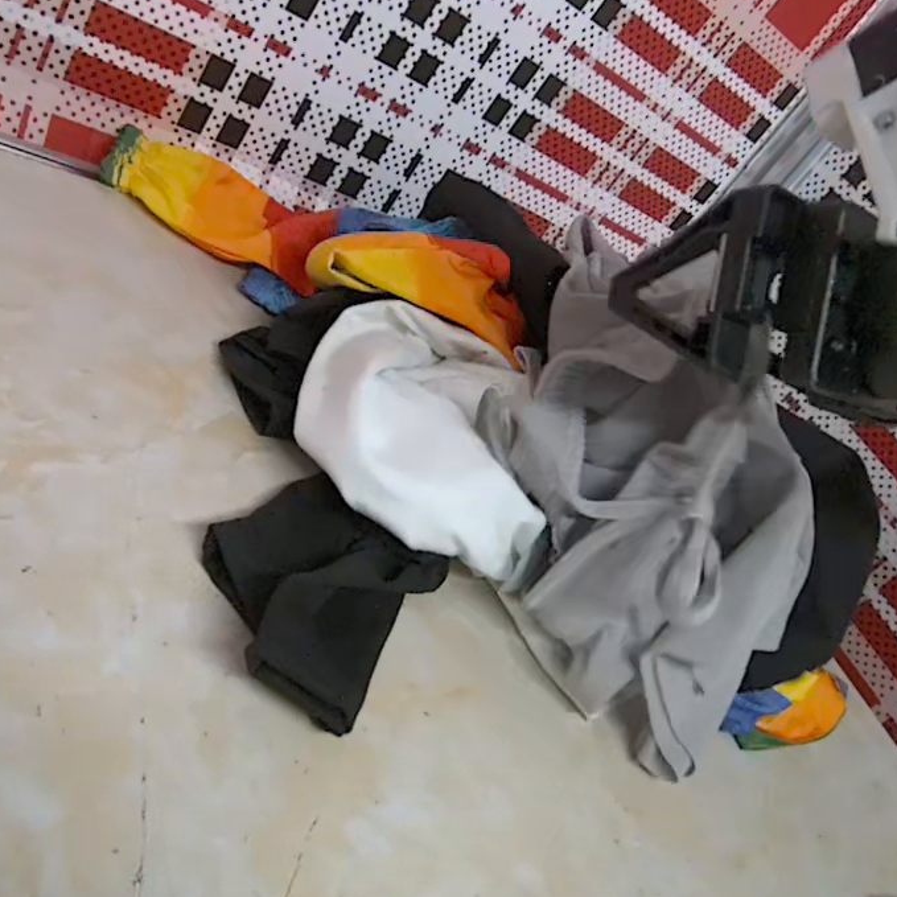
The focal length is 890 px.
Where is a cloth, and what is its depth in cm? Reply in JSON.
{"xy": [312, 576], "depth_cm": 40.1}
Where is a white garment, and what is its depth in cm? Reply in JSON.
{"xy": [400, 373], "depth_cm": 47.2}
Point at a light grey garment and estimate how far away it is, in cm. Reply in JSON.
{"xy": [665, 477], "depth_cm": 43.3}
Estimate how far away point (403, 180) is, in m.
0.734
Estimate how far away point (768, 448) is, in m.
0.441
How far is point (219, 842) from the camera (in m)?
0.309
